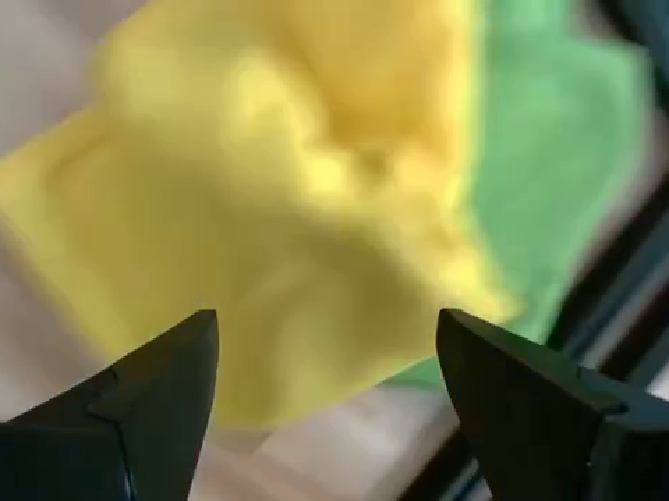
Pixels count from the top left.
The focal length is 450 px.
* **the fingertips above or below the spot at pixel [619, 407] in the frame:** above
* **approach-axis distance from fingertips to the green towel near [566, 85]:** 4 inches
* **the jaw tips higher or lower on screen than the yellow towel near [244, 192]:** lower
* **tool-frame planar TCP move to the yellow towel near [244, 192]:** left: 1 inch, then up: 1 inch
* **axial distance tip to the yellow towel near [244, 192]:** 2 inches
